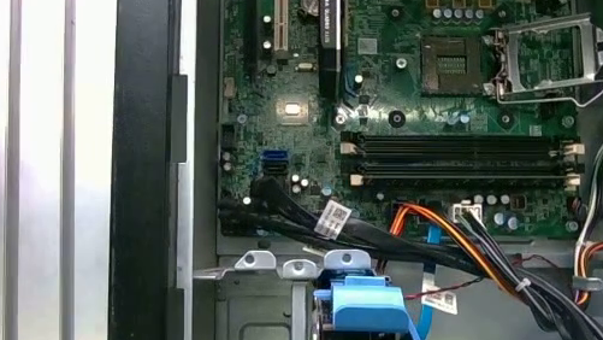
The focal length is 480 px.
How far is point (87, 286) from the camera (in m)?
0.334
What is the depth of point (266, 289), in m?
0.331
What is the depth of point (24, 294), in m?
0.333
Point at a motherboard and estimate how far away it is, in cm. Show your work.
Location: (423, 74)
Edge pixels: (223, 75), (581, 84)
Size in pixels = √((581 − 223)² + (84 − 75)²) = 358 px
Physical size ≈ 23.5 cm
Distance from the camera = focal length × physical size ÷ size in pixels = 480 × 23.5 ÷ 358 = 31.5 cm
